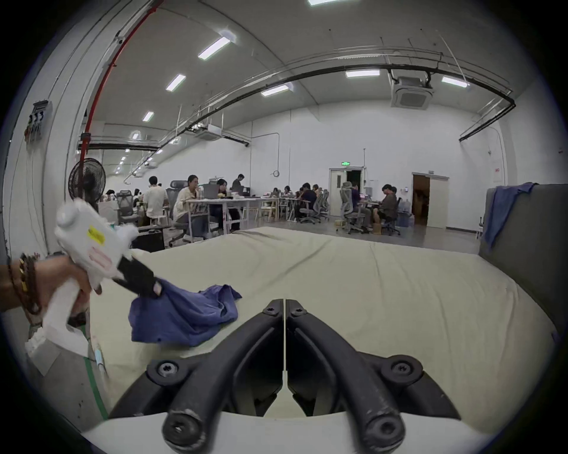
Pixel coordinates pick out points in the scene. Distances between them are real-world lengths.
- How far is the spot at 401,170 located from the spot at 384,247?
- 638.4 cm.
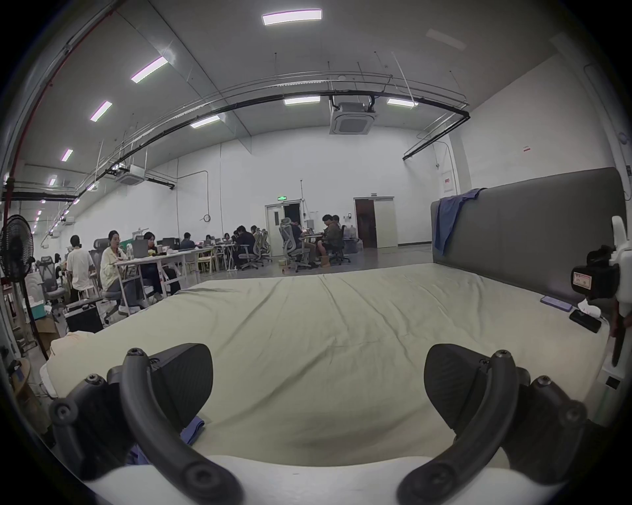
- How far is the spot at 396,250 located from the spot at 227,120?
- 736.5 cm.
